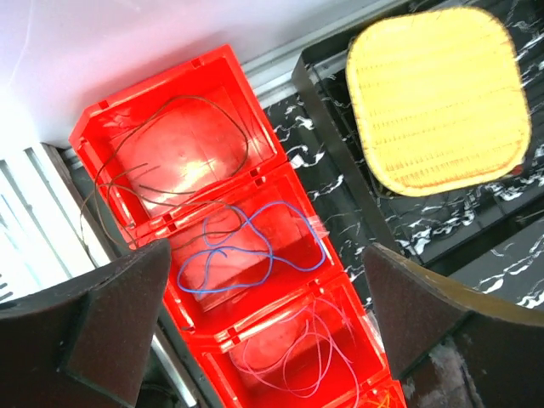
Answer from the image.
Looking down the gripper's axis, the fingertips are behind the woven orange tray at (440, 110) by 25 centimetres.
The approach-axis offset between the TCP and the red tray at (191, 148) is 21 centimetres.
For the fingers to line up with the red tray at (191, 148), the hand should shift 9 centimetres to the left.
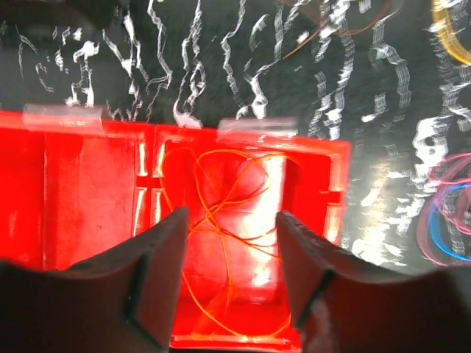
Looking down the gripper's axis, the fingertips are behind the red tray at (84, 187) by 7 centimetres.
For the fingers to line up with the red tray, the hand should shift 13 centimetres to the left.
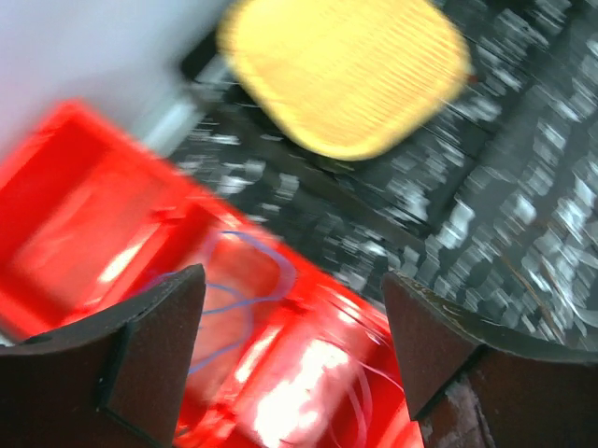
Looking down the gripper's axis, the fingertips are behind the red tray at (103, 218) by 14 centimetres.
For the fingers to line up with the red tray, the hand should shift 19 centimetres to the left.
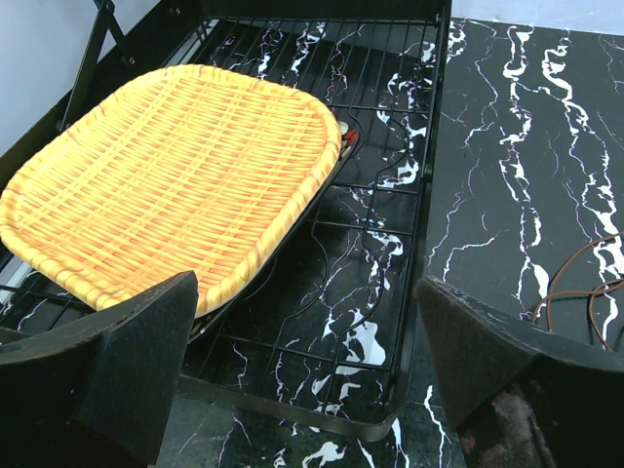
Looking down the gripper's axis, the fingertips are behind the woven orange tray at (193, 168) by 13 centimetres.
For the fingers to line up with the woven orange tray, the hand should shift 8 centimetres to the left.
